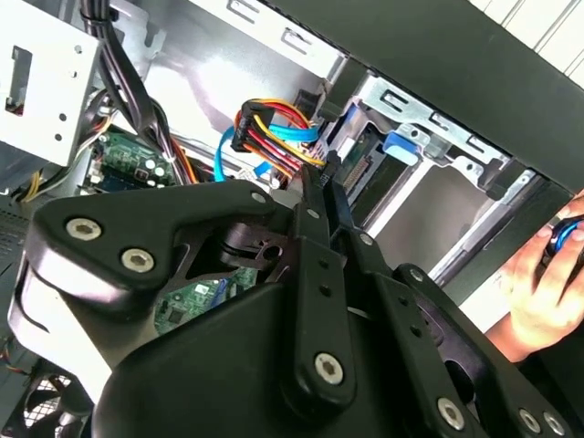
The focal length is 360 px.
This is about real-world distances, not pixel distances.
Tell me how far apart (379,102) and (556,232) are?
0.34 m

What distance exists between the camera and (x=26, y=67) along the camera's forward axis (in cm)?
14.3

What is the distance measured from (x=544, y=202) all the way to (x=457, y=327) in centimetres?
11.0

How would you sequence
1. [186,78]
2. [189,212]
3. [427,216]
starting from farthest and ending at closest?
[186,78], [427,216], [189,212]

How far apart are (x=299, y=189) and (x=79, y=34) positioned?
10.3 centimetres

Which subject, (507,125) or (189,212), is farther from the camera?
(507,125)

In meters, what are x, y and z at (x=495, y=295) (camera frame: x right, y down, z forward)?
(0.260, 0.099, 0.455)

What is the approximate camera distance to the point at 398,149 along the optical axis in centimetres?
16.7

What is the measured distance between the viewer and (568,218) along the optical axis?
370mm

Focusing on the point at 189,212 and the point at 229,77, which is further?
the point at 229,77

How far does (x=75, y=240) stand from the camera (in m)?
0.07

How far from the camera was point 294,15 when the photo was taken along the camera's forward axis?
12.7 centimetres

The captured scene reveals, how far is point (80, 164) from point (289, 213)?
0.28m

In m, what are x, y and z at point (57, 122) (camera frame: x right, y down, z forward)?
(-0.100, -0.041, 0.154)

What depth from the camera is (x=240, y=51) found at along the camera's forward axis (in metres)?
0.29

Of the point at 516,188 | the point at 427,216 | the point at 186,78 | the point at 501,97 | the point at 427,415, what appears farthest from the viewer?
the point at 186,78

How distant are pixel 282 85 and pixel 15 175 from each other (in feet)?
0.67

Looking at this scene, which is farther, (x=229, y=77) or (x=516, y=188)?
(x=229, y=77)

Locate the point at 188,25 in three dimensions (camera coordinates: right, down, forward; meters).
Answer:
(-0.080, -0.150, 0.279)

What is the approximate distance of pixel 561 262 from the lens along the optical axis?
1.214ft

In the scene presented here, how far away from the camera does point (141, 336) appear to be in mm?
69

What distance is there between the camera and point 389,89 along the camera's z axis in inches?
5.75

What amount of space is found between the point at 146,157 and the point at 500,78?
0.27 metres
